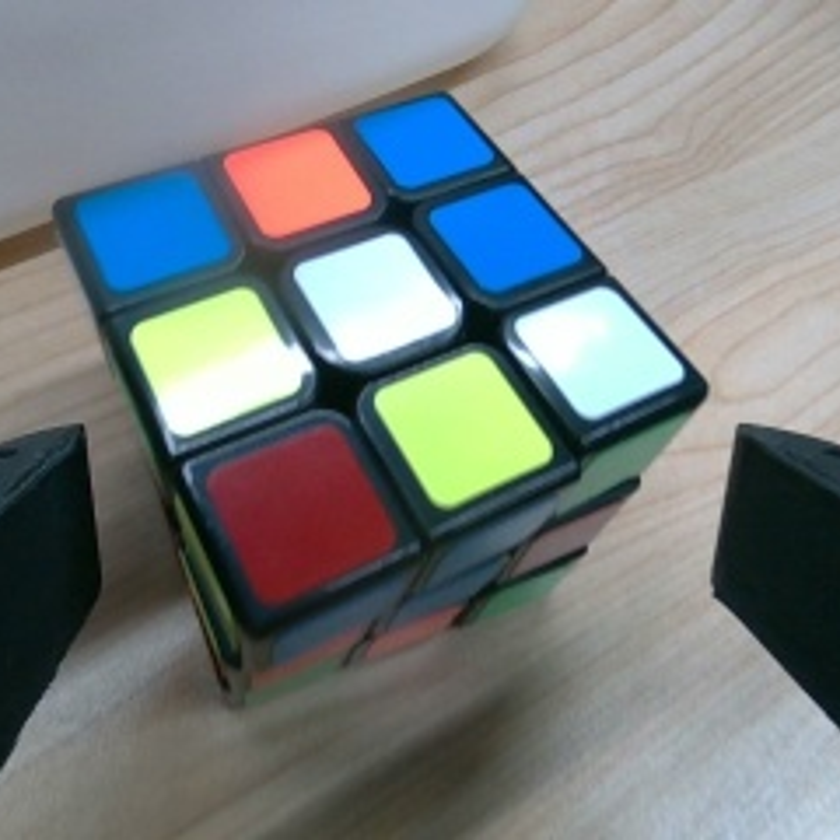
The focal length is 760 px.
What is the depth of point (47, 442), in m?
0.09
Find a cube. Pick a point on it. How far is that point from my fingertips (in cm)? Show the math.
Where the fingertips would meet: pixel (397, 471), depth ≈ 11.4 cm
Cube: pixel (379, 376), depth ≈ 8.1 cm
Ahead = object depth - fingertip depth = 8.1 - 11.4 = -3.3 cm
Right of the fingertips ≈ -0.5 cm
Down from the fingertips ≈ -1.2 cm
Total distance = √(ahead² + right² + down²) = √((-3.3)² + (-0.5)² + (-1.2)²) = 3.5 cm
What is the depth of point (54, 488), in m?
0.08
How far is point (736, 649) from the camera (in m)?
0.13
